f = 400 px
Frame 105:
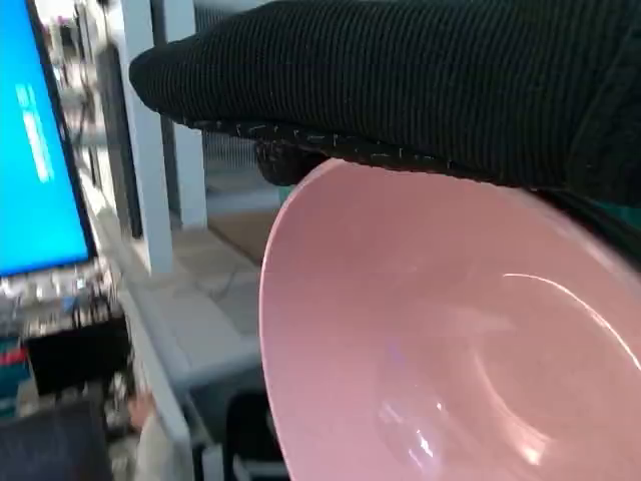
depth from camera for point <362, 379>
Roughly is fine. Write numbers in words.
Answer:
Eighteen centimetres
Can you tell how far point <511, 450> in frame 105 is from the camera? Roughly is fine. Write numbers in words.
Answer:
Sixteen centimetres
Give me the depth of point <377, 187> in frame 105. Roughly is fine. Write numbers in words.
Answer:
Twelve centimetres
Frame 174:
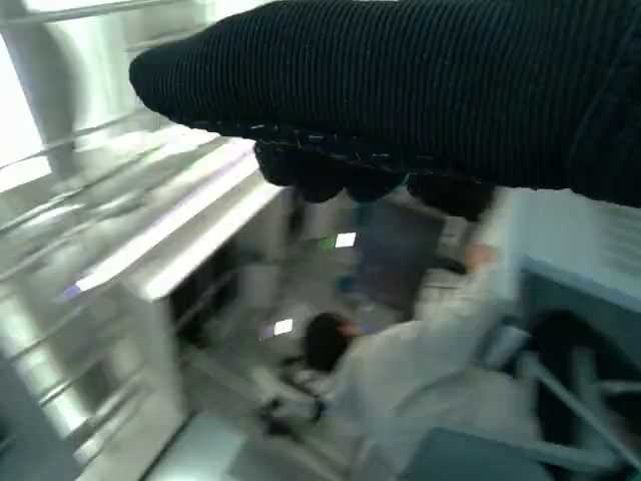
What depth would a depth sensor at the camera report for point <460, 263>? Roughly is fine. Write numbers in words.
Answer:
One hundred eighty-eight centimetres
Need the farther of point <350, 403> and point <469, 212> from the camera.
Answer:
Point <469, 212>
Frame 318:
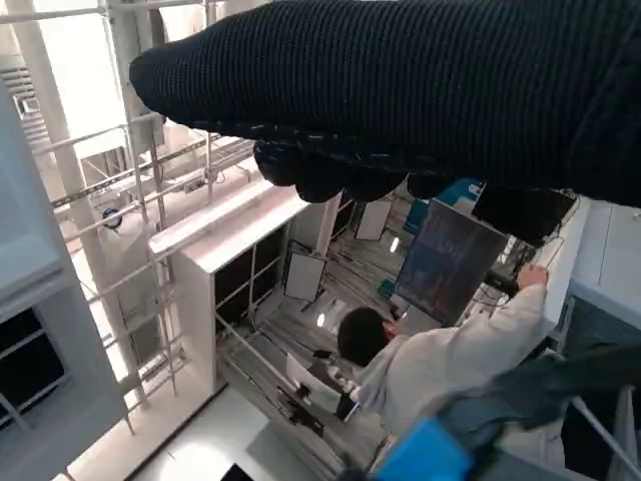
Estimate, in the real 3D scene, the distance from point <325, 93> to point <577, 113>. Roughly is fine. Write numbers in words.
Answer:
Four centimetres
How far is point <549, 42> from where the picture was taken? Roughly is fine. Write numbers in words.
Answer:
Five centimetres
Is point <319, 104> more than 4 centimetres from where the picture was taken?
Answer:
Yes
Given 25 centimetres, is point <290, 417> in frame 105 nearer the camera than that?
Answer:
Yes
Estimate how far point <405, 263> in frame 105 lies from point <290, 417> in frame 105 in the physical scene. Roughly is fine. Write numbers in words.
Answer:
Eight centimetres
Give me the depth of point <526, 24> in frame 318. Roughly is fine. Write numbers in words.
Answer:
Five centimetres
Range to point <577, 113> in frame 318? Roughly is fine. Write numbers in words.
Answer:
Five centimetres
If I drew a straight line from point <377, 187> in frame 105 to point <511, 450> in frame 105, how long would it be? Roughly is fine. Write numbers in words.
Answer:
Twelve centimetres
